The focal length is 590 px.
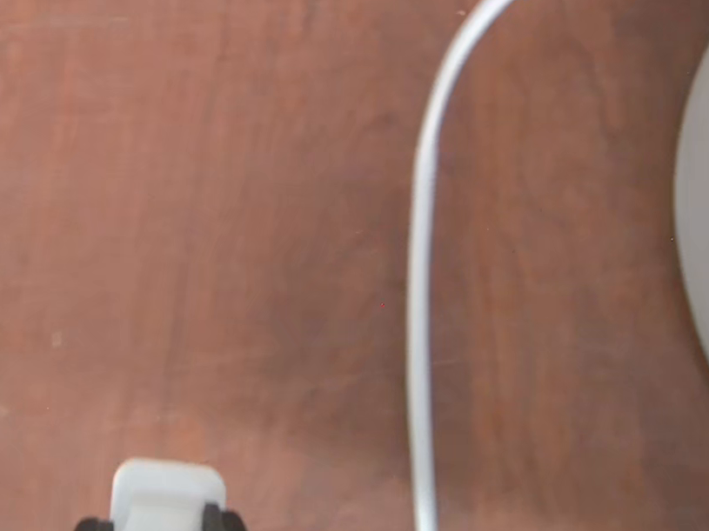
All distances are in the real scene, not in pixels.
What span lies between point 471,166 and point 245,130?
0.209ft

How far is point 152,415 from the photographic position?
6.28 inches

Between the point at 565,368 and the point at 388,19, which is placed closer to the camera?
the point at 565,368

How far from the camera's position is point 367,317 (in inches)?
6.38

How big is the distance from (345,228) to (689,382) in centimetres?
7.9

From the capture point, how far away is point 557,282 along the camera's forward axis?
0.16m

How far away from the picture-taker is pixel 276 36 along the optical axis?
186 millimetres

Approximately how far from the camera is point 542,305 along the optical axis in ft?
0.53

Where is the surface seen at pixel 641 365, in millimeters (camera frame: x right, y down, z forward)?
(59, 20, 157)

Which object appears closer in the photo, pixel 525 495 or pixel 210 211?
pixel 525 495

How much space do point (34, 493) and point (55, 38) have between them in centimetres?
14.8

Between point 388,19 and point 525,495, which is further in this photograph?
point 388,19

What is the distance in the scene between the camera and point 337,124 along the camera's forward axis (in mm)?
176

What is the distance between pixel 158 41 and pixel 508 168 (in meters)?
0.12

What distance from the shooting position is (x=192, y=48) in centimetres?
18.7

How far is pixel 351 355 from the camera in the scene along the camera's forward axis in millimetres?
160

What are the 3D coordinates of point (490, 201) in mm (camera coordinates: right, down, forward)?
(32, -16, 167)

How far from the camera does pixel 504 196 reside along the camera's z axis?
167 mm

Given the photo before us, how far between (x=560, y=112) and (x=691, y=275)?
4.5 cm

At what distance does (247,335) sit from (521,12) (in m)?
0.11

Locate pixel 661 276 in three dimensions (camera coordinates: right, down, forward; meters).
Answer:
(0.065, 0.001, 0.161)
